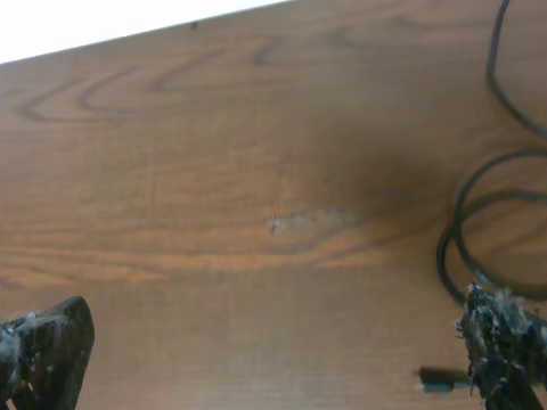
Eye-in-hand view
Operator: State the up/down offset of the small plug at (x=434, y=376) from the gripper's pointing line in the gripper's frame. Give it in inches. Round it.
Robot: 6 down
Operator: Does the end effector have to travel left to line up with the small plug at (x=434, y=376)?
Robot: no
